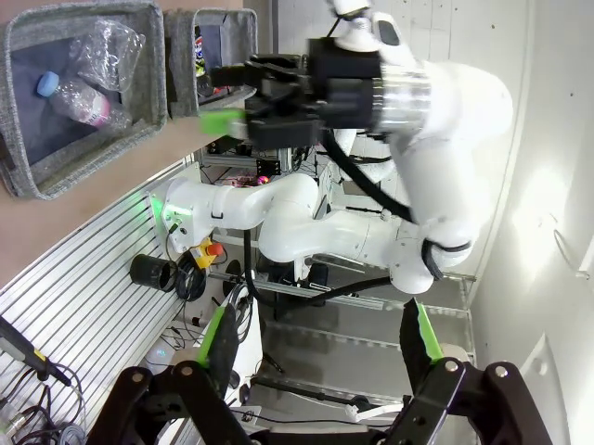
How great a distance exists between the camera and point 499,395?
8.3 centimetres

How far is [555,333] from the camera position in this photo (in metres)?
1.767

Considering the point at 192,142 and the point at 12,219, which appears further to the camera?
the point at 192,142

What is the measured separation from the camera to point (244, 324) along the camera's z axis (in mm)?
1278

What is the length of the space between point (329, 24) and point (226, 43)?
2.866 meters

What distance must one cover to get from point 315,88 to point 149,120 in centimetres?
35.1

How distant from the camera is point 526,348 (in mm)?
2142

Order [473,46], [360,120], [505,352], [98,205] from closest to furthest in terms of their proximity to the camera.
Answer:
[360,120] → [98,205] → [505,352] → [473,46]

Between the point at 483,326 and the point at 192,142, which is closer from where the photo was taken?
the point at 192,142

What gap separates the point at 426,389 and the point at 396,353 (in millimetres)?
3302

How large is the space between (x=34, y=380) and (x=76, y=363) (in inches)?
5.43

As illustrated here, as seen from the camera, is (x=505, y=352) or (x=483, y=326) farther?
(x=483, y=326)

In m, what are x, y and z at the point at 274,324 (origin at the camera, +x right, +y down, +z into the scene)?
(-0.280, 0.989, 3.376)

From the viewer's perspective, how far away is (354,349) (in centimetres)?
311.6

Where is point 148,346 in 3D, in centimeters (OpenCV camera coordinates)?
(-44.2, 33.8, 86.2)

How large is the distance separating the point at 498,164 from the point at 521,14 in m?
1.704

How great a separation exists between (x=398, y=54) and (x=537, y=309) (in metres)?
2.636

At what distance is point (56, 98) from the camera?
34.8cm

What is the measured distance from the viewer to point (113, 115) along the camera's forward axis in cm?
46.2

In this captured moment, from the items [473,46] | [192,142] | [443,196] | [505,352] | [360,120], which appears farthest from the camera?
[473,46]

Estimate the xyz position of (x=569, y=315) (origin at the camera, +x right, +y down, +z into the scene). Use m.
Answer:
(1.745, 0.564, 1.642)

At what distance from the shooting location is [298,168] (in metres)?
2.095

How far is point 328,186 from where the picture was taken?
2676mm
